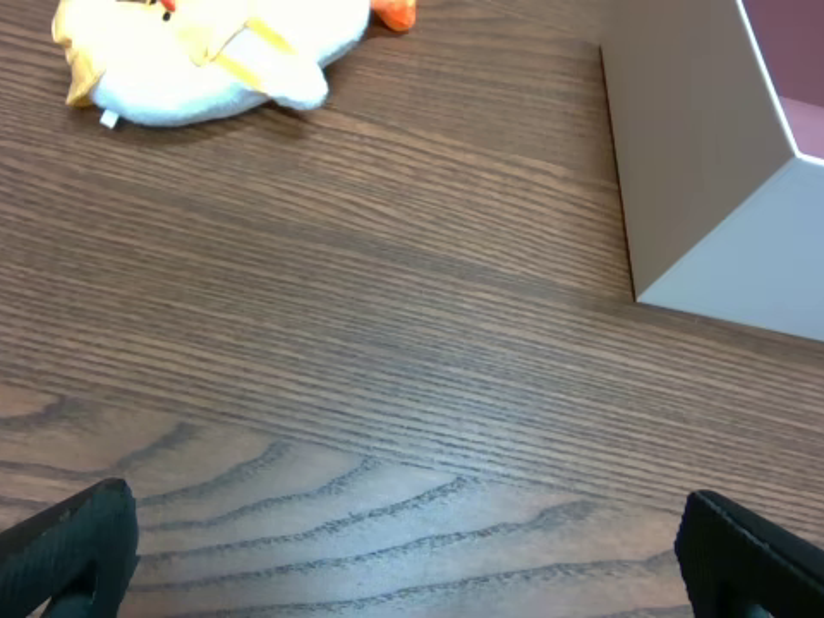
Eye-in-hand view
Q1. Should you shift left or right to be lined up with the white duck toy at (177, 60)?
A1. left

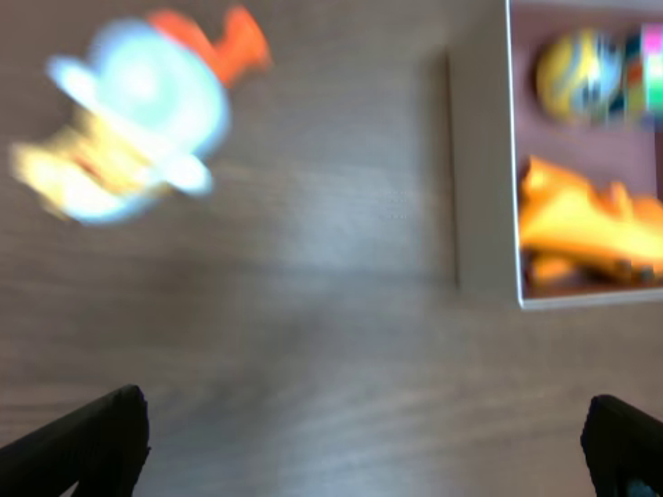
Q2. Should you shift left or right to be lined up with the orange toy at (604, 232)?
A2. right

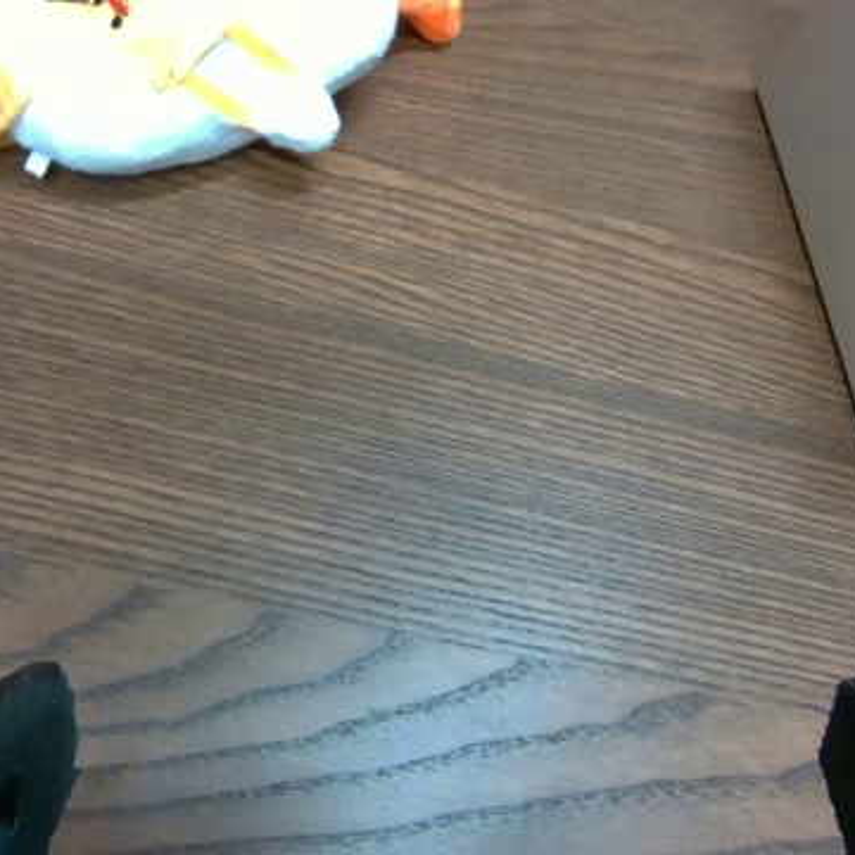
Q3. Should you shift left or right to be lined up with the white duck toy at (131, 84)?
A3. left

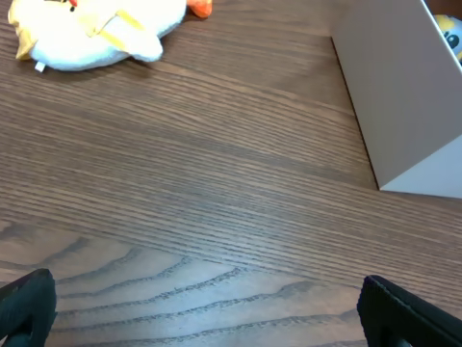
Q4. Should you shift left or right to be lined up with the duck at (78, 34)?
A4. left

